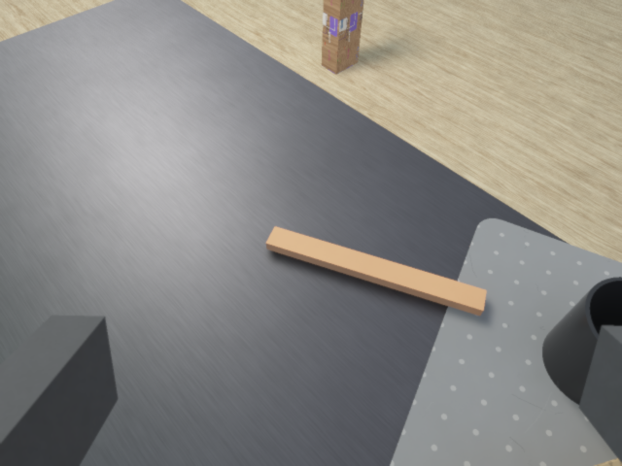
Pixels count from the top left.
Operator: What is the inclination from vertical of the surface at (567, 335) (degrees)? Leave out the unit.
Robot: 0
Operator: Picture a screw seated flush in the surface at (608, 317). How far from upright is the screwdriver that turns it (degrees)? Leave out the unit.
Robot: 90
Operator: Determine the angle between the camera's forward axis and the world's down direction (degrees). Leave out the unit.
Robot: 37
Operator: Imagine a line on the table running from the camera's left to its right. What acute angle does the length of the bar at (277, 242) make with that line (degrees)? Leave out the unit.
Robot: 20
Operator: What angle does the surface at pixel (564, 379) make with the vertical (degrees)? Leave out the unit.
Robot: 0
